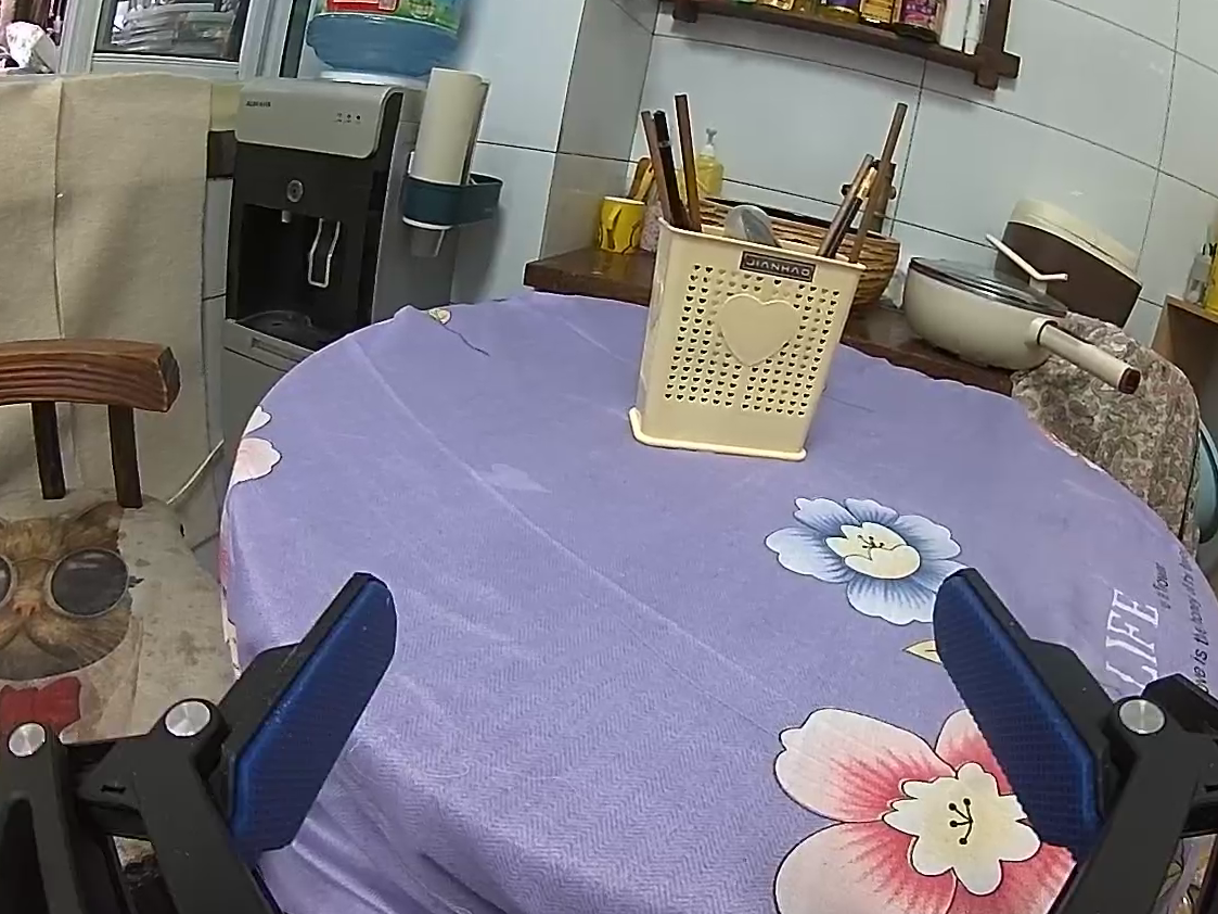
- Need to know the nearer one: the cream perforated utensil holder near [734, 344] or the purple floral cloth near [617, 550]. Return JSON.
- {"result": "purple floral cloth"}
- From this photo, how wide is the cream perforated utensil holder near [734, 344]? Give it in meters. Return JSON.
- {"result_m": 0.135}
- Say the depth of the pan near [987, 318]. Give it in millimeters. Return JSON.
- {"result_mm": 910}
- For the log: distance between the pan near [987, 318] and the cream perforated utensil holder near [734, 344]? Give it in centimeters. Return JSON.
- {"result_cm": 62.8}
